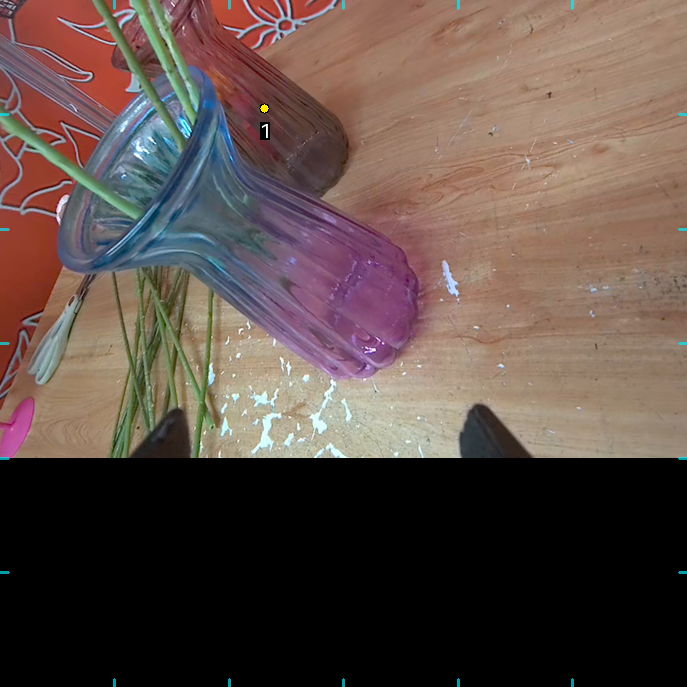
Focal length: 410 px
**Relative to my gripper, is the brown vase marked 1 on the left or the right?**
For the brown vase marked 1, it's left.

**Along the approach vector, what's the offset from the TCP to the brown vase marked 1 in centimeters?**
Looks like 29.3cm.

